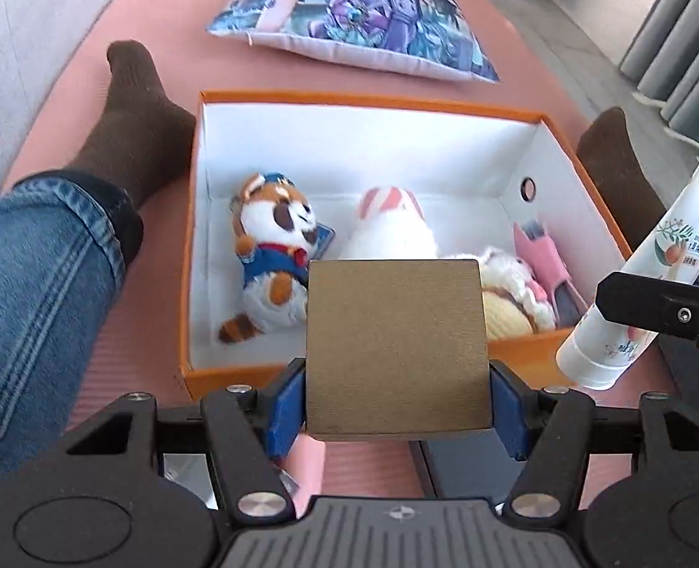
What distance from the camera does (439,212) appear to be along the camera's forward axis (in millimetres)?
440

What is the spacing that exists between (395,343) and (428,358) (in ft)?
0.036

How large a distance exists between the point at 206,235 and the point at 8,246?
0.173m

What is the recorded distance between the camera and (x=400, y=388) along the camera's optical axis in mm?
136

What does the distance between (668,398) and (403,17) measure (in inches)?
20.73

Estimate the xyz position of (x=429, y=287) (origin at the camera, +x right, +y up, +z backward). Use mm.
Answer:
(25, -1, -144)

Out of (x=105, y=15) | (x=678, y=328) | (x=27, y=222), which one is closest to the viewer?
(x=678, y=328)

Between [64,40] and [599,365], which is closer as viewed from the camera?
[599,365]

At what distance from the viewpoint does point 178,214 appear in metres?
0.393

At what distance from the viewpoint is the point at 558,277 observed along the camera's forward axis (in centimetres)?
32.2

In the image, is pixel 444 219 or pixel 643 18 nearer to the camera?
pixel 444 219

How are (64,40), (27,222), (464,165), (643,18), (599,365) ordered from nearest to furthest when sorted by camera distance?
1. (599,365)
2. (27,222)
3. (464,165)
4. (64,40)
5. (643,18)

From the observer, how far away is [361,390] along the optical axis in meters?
0.136

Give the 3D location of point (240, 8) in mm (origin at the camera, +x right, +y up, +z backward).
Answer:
(-131, 308, -454)

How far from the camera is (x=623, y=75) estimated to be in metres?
0.777

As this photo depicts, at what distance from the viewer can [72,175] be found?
278 mm

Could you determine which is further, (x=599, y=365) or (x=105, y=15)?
(x=105, y=15)

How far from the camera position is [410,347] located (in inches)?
5.48

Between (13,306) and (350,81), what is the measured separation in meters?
0.467

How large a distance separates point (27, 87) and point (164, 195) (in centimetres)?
24.7

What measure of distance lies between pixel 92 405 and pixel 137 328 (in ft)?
0.227

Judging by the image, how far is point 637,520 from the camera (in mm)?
50

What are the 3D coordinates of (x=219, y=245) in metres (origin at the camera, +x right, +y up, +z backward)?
(-0.108, 0.031, -0.378)
